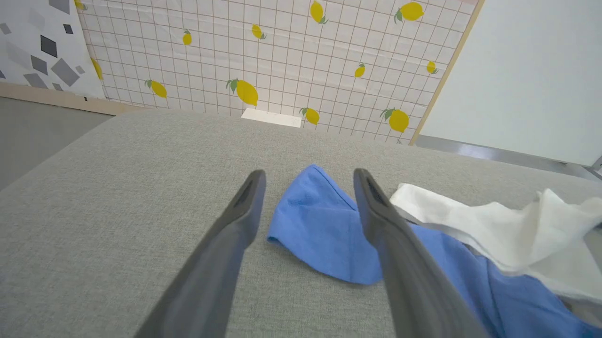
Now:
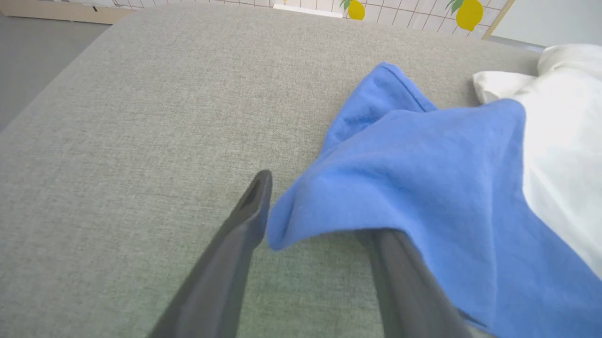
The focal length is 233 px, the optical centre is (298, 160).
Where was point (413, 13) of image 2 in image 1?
[356, 119]
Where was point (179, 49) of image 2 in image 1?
[158, 144]
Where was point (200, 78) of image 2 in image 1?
[170, 165]
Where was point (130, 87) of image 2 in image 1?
[114, 170]
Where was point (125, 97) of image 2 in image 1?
[109, 177]
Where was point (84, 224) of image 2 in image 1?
[58, 269]
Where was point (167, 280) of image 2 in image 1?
[117, 311]
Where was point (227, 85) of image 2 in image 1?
[190, 171]
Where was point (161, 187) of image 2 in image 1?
[125, 243]
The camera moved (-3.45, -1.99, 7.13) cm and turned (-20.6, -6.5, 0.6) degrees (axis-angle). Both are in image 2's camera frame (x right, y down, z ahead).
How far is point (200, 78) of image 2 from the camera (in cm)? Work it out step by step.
In image 1: (170, 165)
Lens distortion: small
Without the rotation = (170, 165) rotated by (20.6, 6.5, -0.6) degrees = (196, 81)
Shift in x = 196 - 200 = -4 px, too small to triangulate
Estimated depth ≈ 20.1 cm
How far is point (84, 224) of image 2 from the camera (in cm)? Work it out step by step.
In image 1: (58, 269)
Lens distortion: too large to triangulate
Estimated depth ≈ 13.0 cm
